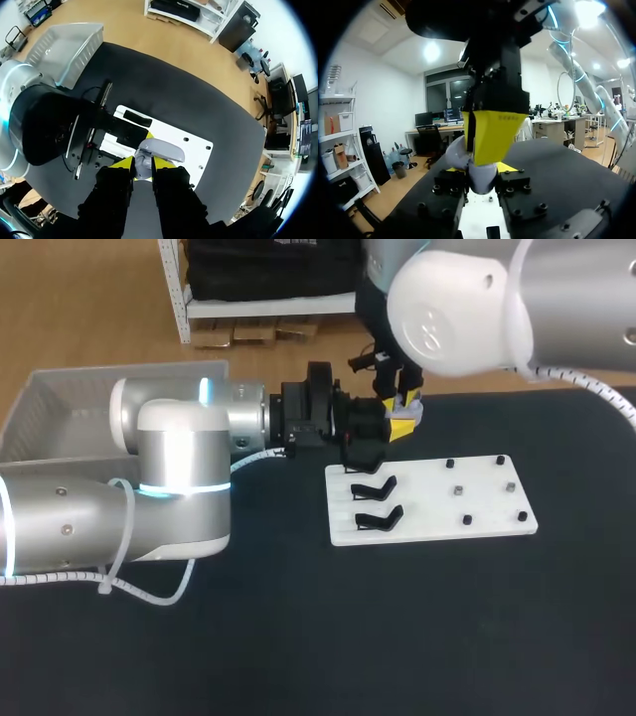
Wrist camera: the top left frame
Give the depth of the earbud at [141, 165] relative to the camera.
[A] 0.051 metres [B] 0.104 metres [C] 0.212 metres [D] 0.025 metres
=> B
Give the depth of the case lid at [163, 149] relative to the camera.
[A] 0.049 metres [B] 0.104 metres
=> B
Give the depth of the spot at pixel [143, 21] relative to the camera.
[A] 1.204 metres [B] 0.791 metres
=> A
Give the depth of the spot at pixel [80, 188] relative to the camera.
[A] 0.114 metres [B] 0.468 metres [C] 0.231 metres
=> C
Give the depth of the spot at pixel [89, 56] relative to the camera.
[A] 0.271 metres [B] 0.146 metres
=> A
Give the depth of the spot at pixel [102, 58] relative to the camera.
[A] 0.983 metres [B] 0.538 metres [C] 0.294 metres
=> C
